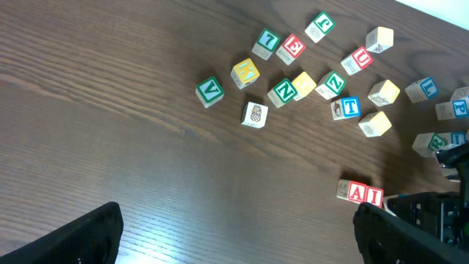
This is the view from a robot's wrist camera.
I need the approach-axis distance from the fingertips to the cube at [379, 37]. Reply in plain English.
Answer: The along-axis distance from the fingertips to the cube at [379, 37] works out to 35.5 cm.
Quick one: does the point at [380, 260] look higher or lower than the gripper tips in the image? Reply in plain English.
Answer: The point at [380, 260] is lower in the image.
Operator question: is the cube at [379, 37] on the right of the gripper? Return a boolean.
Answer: True
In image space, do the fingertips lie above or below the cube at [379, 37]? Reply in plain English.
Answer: The fingertips appear below the cube at [379, 37] in the picture.
